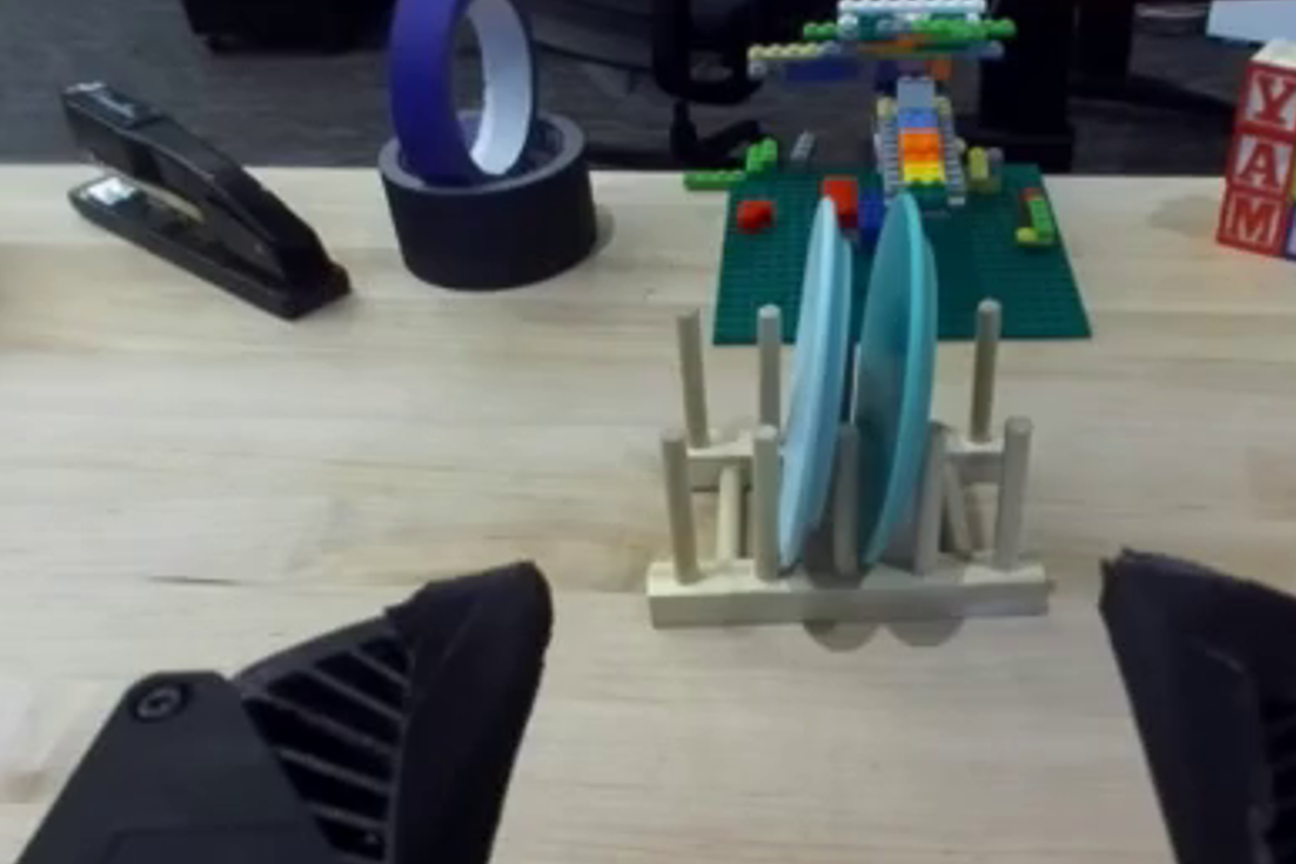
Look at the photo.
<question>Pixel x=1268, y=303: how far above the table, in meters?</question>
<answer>0.000</answer>
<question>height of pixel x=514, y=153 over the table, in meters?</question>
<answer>0.042</answer>
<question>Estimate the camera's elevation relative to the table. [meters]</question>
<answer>0.286</answer>
